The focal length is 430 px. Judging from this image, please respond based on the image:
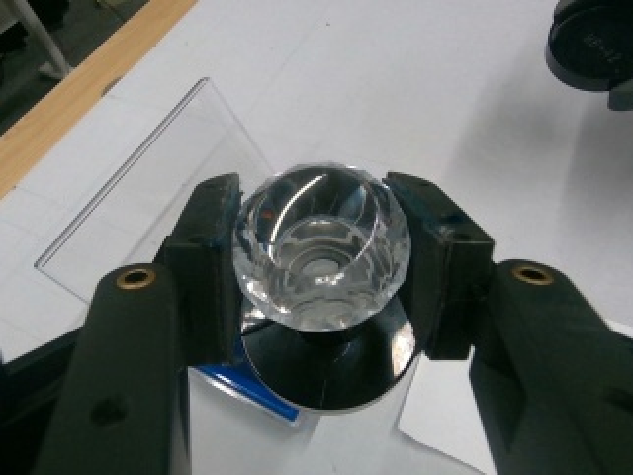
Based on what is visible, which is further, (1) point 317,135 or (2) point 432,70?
(2) point 432,70

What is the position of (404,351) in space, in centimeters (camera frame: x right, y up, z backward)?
(2.1, -2.8, -10.6)

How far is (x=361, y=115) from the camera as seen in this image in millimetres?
341

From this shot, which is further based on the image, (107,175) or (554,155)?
(107,175)

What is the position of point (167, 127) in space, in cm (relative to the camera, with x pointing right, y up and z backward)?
(-8.0, 5.8, -22.2)

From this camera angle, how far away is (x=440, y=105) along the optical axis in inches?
13.33

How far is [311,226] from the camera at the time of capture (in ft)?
0.330

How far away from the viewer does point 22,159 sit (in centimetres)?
37.9

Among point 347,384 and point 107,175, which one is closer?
point 347,384

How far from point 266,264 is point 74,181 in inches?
12.15

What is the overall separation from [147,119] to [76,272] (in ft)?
0.684

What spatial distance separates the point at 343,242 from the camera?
0.100m

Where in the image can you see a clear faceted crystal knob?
(321, 244)

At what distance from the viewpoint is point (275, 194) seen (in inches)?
3.98

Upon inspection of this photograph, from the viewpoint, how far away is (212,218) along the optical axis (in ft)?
0.291

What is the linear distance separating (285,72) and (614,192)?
0.873ft

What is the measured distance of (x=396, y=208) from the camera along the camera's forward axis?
9.9cm

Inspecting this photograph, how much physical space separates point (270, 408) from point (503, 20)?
0.376 meters
